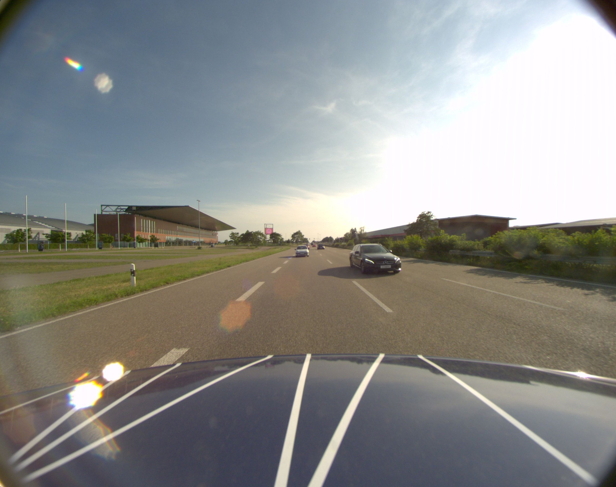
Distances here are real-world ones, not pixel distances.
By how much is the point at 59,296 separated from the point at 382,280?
12678 mm

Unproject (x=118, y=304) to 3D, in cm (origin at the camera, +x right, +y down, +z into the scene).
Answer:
(-590, 182, 671)

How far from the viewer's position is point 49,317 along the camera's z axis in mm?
5220

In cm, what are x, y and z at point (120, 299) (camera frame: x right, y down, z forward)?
(-608, 173, 696)

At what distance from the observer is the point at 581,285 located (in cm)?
711

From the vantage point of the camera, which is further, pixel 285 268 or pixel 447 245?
pixel 447 245

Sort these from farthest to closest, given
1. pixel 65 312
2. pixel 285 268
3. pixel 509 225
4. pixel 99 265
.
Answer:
1. pixel 509 225
2. pixel 99 265
3. pixel 285 268
4. pixel 65 312

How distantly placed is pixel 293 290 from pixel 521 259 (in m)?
11.0

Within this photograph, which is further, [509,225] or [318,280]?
[509,225]

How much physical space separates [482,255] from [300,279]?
37.0 ft

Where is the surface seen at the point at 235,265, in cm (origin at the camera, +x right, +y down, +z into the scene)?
(-606, 164, 1783)

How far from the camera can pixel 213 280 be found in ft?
35.2

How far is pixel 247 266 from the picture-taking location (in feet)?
56.2

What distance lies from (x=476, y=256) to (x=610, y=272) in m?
6.02

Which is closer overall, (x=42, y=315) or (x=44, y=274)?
(x=42, y=315)

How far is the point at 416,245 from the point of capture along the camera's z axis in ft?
67.9

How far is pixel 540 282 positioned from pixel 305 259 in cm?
1792

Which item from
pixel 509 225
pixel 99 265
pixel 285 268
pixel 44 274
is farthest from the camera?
pixel 509 225

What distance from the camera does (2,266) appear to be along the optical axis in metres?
23.1

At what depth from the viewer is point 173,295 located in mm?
7783

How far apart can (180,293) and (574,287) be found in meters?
13.3

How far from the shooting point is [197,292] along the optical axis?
26.6ft

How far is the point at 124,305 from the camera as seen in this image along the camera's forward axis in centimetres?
652
